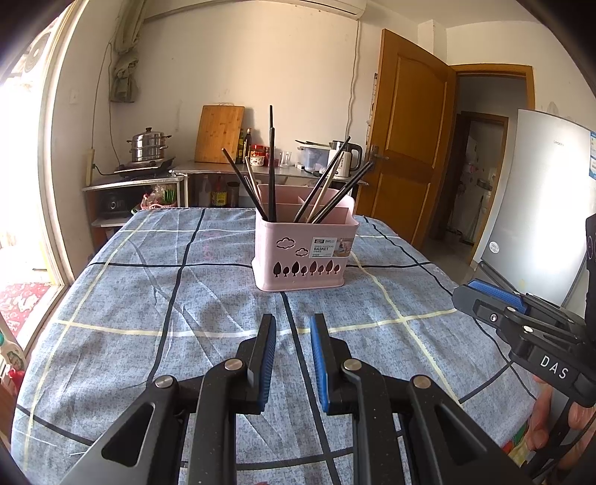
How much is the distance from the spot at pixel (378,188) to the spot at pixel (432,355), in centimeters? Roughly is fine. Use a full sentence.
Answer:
A straight line from the spot at pixel (378,188) to the spot at pixel (432,355) would be 148 cm long.
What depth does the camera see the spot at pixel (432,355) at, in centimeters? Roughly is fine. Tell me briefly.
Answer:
The spot at pixel (432,355) sits 25 cm from the camera.
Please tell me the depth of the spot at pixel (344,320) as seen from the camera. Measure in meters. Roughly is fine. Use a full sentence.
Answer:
From the viewpoint of this photo, the spot at pixel (344,320) is 0.31 m away.
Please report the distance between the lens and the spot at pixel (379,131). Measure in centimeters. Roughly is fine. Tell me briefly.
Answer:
The depth of the spot at pixel (379,131) is 130 cm.
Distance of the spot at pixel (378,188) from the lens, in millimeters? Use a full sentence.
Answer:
Looking through the camera, the spot at pixel (378,188) is about 1514 mm away.
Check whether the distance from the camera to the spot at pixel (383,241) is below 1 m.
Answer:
yes
